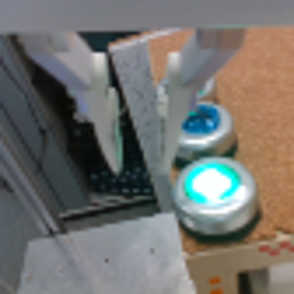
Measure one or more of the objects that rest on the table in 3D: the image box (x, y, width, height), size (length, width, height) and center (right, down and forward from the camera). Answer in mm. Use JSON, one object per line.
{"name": "round silver push light", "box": [175, 158, 84, 76], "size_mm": [64, 60, 39], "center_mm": [57, 45, 302]}

